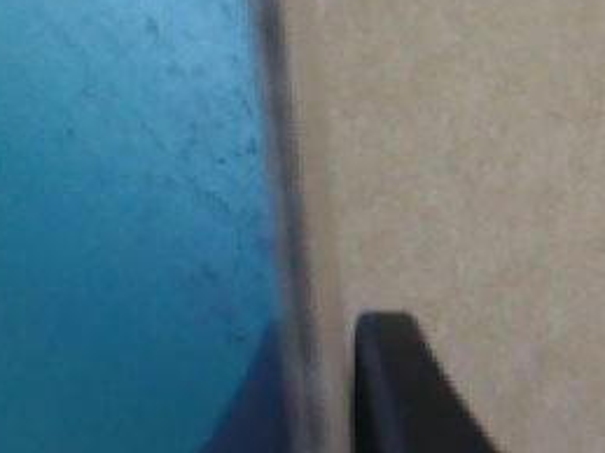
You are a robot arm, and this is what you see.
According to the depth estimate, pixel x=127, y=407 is 34.4 centimeters from the camera.
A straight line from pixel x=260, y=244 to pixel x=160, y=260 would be 3.0 centimeters long.
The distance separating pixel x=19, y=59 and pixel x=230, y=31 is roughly 6.4 centimeters.
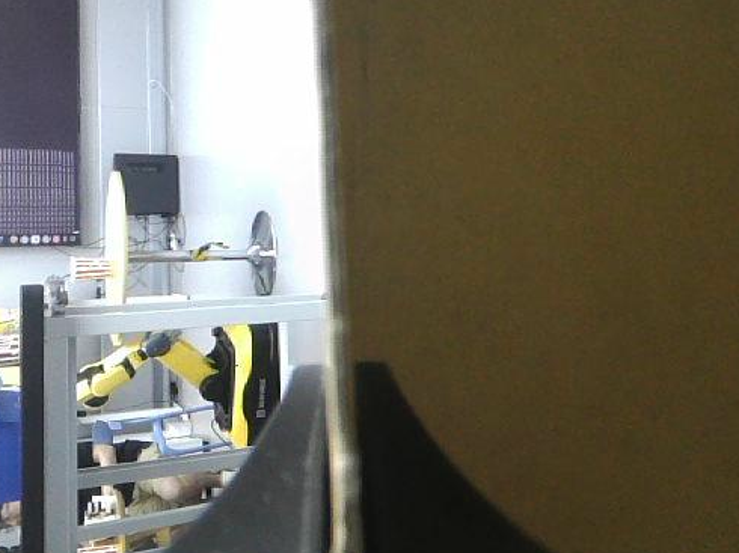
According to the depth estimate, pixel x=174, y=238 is 531.4 centimeters from the camera.
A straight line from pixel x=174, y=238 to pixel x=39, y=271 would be 92.5 centimeters long.
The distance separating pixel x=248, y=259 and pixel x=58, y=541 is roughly 268.5 centimeters.
